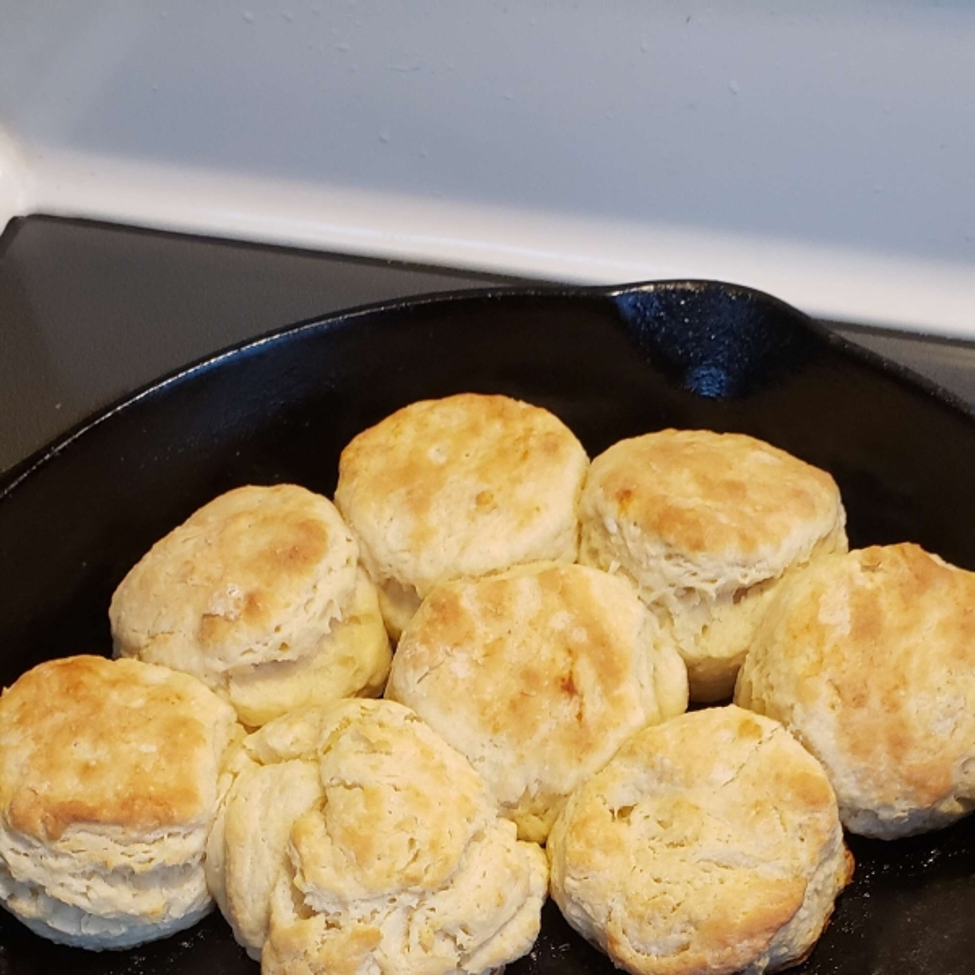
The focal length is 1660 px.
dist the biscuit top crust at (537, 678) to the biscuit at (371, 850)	0.06 m
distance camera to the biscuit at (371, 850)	0.34 m
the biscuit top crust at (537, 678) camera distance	0.37 m
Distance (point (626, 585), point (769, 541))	0.04 m
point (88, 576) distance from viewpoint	0.43 m
